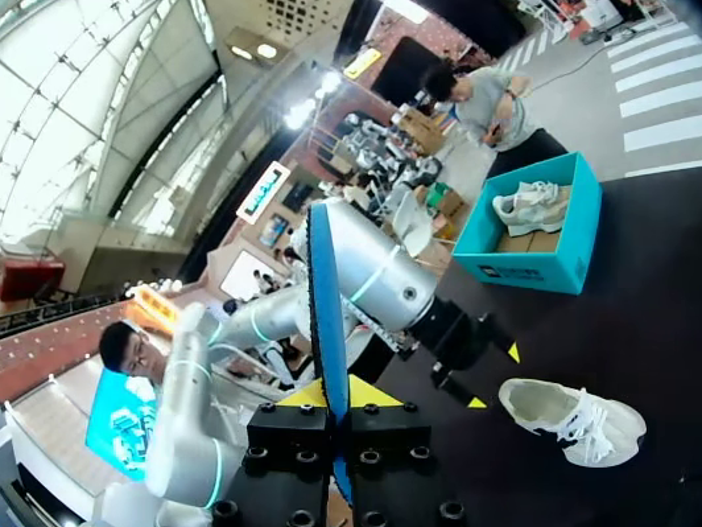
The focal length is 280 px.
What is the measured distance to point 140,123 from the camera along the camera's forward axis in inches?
136.51

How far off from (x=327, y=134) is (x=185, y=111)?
10.627ft

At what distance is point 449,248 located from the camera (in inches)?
98.87

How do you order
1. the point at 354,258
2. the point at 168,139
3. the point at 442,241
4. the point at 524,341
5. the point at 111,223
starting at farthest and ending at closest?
the point at 168,139 → the point at 111,223 → the point at 442,241 → the point at 524,341 → the point at 354,258

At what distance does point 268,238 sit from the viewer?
21.043 ft

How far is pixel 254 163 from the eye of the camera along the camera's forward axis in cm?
630.3

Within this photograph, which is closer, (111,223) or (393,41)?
(111,223)

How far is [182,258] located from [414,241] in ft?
22.403

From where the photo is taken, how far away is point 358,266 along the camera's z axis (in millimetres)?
330

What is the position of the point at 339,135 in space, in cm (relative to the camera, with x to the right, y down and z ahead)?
(-23.3, -290.0, 581.9)

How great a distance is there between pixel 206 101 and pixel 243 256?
3.773m

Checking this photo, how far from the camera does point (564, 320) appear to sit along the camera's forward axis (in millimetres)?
447

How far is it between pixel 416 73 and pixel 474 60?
145.7 cm

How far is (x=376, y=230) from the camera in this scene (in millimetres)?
354

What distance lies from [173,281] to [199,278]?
0.742 metres

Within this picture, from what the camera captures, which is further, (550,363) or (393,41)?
(393,41)

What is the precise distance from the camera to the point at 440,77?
1.278m

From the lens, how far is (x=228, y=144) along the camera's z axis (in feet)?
18.406

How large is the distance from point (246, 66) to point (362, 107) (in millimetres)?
2827

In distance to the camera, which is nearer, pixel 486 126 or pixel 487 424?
pixel 487 424

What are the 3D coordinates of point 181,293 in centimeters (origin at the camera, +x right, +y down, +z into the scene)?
(-403.3, 69.3, 571.2)

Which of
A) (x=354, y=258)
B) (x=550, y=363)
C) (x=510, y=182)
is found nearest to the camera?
(x=354, y=258)

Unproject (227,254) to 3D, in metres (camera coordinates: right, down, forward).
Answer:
(-3.003, -0.245, 6.311)
